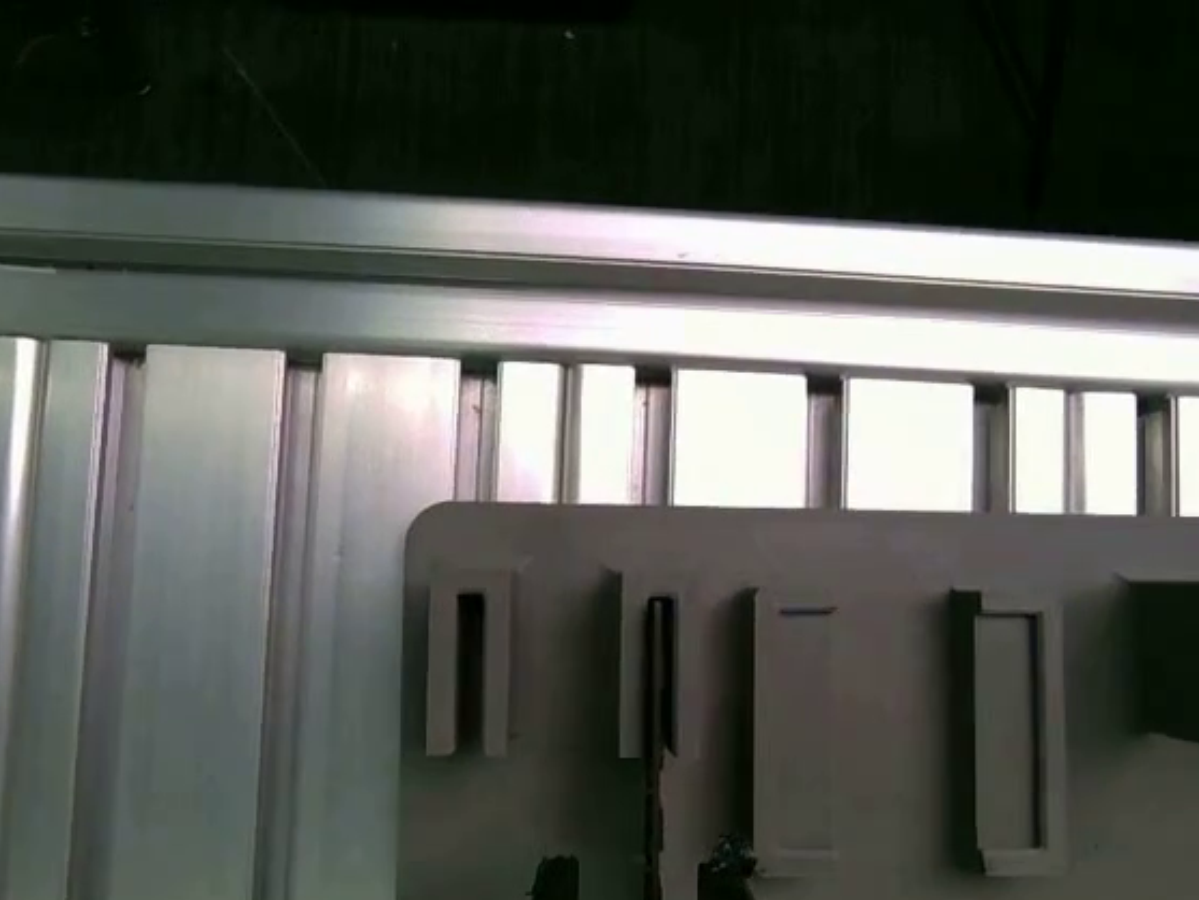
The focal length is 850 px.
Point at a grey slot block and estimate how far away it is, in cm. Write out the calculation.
Position in the image: (1014, 647)
Opposite edges: (1006, 595), (1029, 874)
Apparent size = √((1029 − 1006)² + (874 − 595)²) = 280 px
True size ≈ 5.7 cm
Depth = focal length × true size ÷ apparent size = 850 × 5.7 ÷ 280 = 17.3 cm
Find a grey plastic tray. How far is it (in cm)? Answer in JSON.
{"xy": [980, 733], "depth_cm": 17.6}
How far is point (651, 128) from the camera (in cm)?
102.8
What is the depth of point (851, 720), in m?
0.18
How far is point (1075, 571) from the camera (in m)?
0.19
